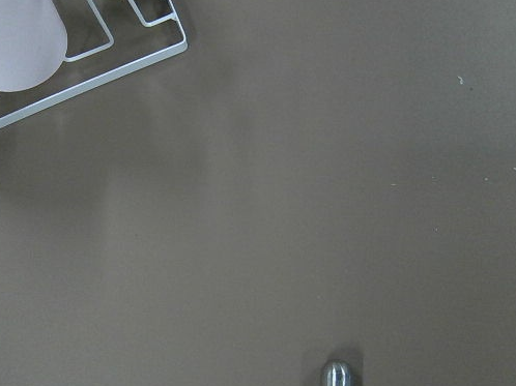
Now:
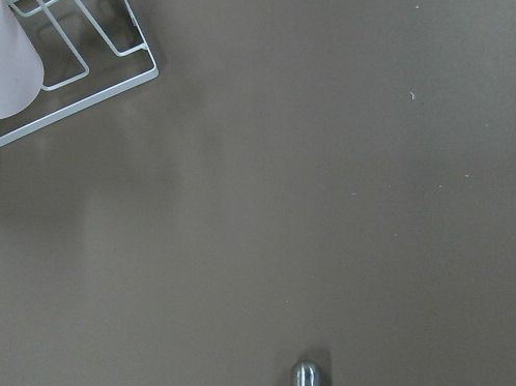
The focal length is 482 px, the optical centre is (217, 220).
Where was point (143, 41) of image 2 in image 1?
[172, 11]
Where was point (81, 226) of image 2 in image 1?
[101, 209]
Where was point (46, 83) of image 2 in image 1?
[68, 53]
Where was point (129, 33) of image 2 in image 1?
[156, 2]
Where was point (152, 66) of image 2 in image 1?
[182, 39]
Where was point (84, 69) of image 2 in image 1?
[108, 40]
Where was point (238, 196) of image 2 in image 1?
[270, 182]
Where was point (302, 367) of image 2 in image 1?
[333, 368]
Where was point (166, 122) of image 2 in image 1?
[194, 100]
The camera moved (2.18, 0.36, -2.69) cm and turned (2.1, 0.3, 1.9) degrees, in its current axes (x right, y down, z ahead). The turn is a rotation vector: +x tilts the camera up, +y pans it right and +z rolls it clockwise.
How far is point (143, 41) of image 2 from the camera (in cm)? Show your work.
Match in image 1: (172, 11)
Lens distortion: small
With the camera's turn undone = (172, 11) rotated by (-2.1, -0.3, -1.9) degrees = (164, 33)
Disparity in x = 164 − 143 = 21 px
Pixels from centre = 164 − 217 = -53 px
Depth = (focal length × move right − pixels from centre × move ahead) / disparity = (482 × 2.18 − (-53) × (-2.69)) / 21 = (1050.76 − 142.57) / 21 = 908.19 / 21 = 43.2 cm
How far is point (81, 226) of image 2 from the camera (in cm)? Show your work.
Match in image 1: (101, 209)
Lens distortion: small
With the camera's turn undone = (101, 209) rotated by (-2.1, -0.3, -1.9) degrees = (98, 231)
Disparity in x = 98 − 81 = 17 px
Pixels from centre = 98 − 217 = -119 px
Depth = (focal length × move right − pixels from centre × move ahead) / disparity = (482 × 2.18 − (-119) × (-2.69)) / 17 = (1050.76 − 320.11) / 17 = 730.65 / 17 = 43.0 cm
